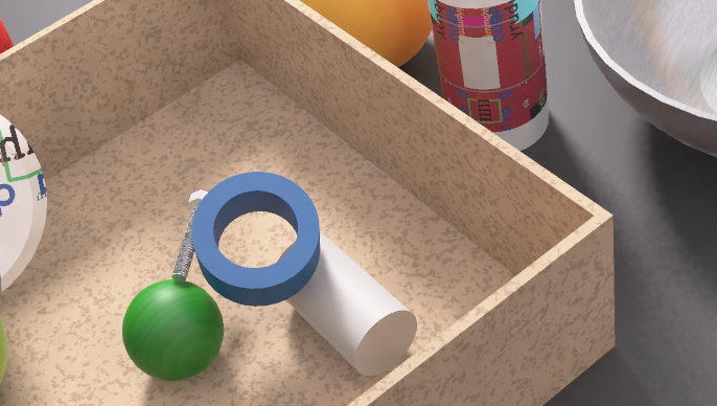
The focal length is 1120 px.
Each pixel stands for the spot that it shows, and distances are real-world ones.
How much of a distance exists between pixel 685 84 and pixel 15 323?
316mm

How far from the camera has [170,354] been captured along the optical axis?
16.68 inches

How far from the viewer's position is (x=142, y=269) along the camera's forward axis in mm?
494

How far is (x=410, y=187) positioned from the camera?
1.619 ft

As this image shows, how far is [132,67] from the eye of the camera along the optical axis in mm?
542

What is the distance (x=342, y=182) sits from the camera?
1.669 feet

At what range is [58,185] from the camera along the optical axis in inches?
21.30

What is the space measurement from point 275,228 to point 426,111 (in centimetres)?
10.0

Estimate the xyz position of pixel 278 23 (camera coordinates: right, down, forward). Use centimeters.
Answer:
(-3.6, -8.1, 51.0)

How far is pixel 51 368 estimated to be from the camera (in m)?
0.465

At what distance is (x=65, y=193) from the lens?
0.537m

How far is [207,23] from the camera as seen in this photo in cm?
55.7

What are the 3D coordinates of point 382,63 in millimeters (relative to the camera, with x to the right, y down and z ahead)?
(9, -56, 448)

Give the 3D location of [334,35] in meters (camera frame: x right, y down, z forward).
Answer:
(-0.010, -0.070, 0.466)
